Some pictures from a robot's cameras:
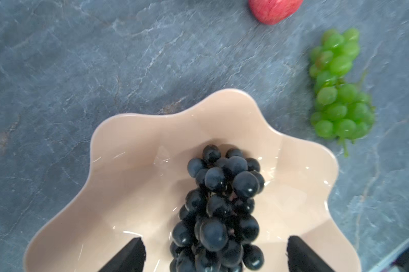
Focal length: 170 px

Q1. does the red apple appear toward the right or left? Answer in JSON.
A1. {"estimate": "right"}

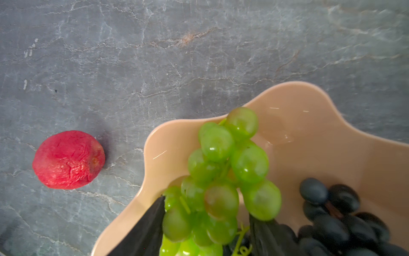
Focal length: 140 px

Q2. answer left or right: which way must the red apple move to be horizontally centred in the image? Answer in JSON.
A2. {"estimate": "right"}

